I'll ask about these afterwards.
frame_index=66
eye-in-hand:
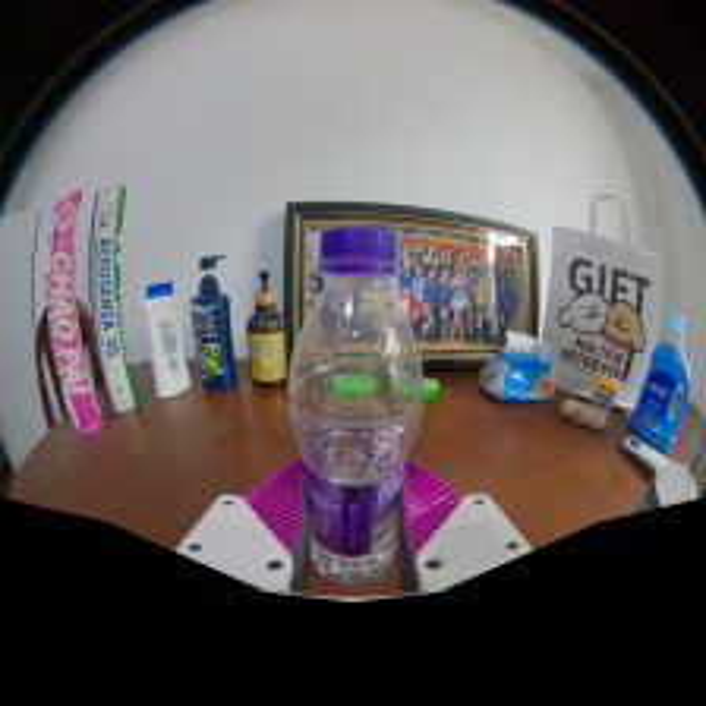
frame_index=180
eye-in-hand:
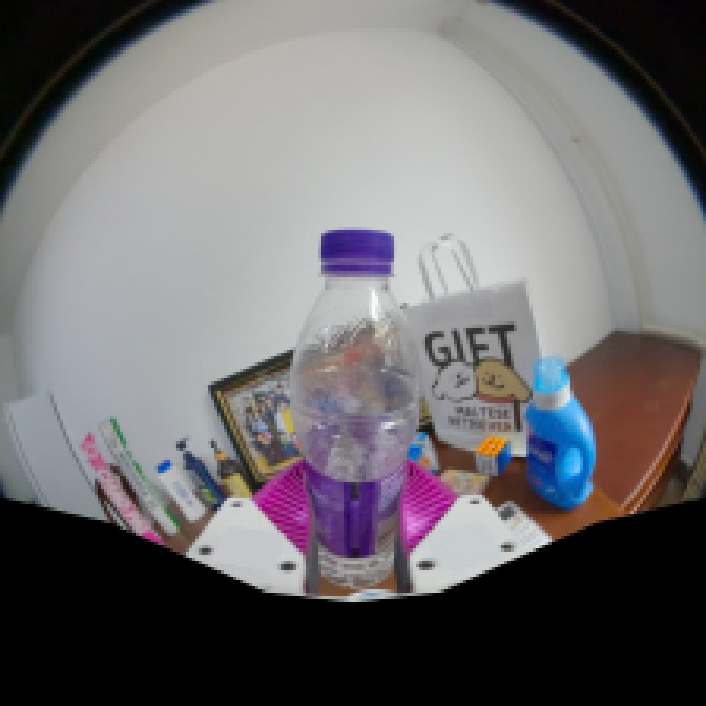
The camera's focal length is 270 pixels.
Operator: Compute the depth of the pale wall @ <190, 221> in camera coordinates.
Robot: Depth: 26.8 inches.
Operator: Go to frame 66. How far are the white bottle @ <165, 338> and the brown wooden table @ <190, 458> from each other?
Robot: ~9.1 inches
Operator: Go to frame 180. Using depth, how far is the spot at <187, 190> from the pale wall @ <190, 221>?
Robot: Best guess: 5.2 inches.
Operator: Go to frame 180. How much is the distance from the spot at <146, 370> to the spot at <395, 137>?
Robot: The distance is about 44.5 inches.
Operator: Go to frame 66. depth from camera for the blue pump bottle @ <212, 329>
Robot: Maybe 16.8 inches.
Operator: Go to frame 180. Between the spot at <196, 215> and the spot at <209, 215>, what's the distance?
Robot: Roughly 2.0 inches in a straight line.
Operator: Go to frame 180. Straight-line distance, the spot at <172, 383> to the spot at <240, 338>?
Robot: Close to 12.0 inches.
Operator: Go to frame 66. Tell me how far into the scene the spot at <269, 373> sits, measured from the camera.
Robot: Looks like 18.7 inches.
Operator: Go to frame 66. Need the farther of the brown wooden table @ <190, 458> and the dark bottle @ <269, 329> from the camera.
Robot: The dark bottle, I'd say.
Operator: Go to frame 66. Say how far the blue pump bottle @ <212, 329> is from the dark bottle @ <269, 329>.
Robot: It comes to 4.0 inches.
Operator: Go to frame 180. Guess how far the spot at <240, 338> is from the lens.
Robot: I'd say 29.3 inches.
